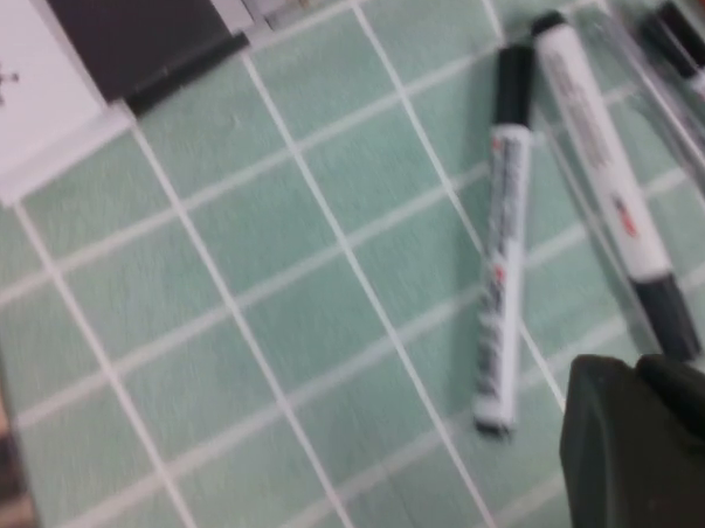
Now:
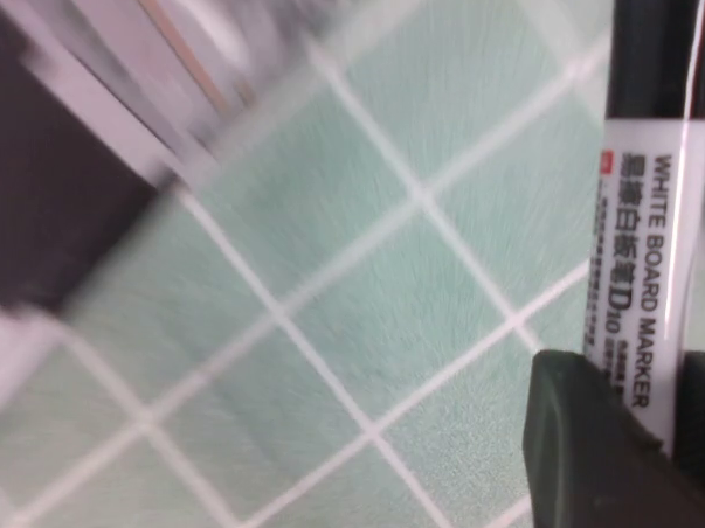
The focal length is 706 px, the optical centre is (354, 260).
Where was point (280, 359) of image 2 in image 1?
[287, 182]
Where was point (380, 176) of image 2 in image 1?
[377, 75]
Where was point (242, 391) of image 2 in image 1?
[256, 200]
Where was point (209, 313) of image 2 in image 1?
[246, 141]
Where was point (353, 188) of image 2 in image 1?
[359, 79]
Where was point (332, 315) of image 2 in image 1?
[328, 160]
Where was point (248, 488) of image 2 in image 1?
[246, 270]
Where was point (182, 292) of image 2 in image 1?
[231, 122]
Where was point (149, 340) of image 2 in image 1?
[199, 150]
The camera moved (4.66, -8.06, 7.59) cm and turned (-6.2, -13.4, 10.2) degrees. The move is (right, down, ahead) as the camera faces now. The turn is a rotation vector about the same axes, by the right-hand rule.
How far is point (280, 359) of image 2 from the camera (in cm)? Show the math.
Same point in image 1: (287, 182)
Lens distortion: small
Without the rotation = (287, 182) rotated by (6.2, 13.4, -10.2) degrees = (432, 102)
Disparity in y = 102 - 359 = -257 px
Pixels from centre = 102 - 260 = -158 px
Depth = (focal length × move down - pixels from centre × move ahead) / disparity = (706 × (-8.06) - (-158) × 7.59) / (-257) = (-5690.36 - (-1199.22)) / (-257) = -4491.14 / (-257) = 17.5 cm
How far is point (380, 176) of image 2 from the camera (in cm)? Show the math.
Same point in image 1: (377, 75)
Lens distortion: small
Without the rotation = (377, 75) rotated by (6.2, 13.4, -10.2) degrees = (507, -33)
Disparity in y = -33 - 176 = -209 px
Pixels from centre = -33 - 260 = -293 px
Depth = (focal length × move down - pixels from centre × move ahead) / disparity = (706 × (-8.06) - (-293) × 7.59) / (-209) = (-5690.36 - (-2223.87)) / (-209) = -3466.49 / (-209) = 16.6 cm
